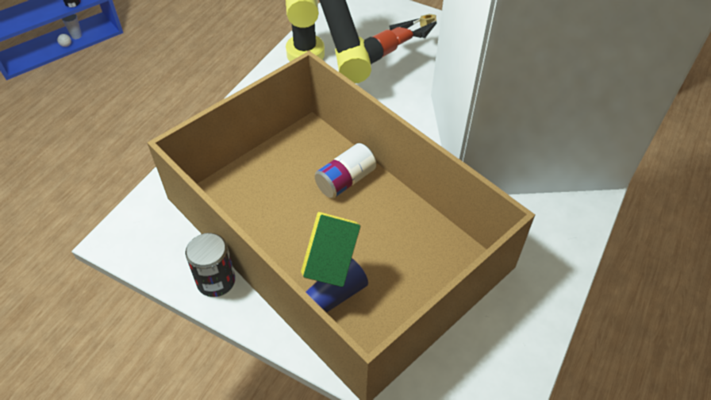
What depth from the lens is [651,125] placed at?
3.934ft

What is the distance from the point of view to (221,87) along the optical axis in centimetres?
278.9

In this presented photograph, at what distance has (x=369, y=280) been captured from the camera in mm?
1204

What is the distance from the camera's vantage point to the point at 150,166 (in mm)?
2503

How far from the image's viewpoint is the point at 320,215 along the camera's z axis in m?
1.072

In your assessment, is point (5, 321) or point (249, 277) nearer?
point (249, 277)

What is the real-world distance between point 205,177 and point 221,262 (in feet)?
0.991

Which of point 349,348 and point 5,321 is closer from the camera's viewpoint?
point 349,348

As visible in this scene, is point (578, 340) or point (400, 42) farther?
point (578, 340)

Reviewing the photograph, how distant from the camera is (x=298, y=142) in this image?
4.675 feet

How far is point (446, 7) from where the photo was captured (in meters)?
1.297

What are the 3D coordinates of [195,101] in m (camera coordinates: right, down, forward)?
(-0.688, -0.425, 2.734)

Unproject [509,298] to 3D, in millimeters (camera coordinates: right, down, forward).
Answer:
(287, 183, 1186)

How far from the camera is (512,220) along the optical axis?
113.6 centimetres

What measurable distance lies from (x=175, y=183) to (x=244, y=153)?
0.766 ft

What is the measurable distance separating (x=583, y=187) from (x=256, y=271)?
0.708 m

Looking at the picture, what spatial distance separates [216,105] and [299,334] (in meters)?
0.480
